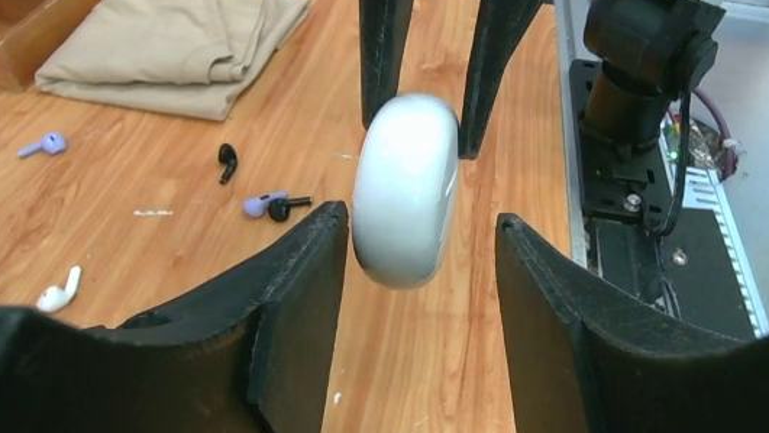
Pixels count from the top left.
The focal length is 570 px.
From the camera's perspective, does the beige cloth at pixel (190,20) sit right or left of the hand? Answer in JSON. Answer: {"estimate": "left"}
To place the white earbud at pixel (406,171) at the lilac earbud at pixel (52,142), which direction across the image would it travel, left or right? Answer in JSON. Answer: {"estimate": "left"}
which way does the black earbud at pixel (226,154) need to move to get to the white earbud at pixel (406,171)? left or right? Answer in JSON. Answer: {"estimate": "right"}
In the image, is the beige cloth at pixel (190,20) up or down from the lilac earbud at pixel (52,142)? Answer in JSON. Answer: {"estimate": "up"}
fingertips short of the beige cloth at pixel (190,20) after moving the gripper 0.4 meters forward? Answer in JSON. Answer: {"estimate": false}
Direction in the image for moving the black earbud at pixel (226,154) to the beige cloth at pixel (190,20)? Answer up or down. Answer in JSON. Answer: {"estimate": "up"}
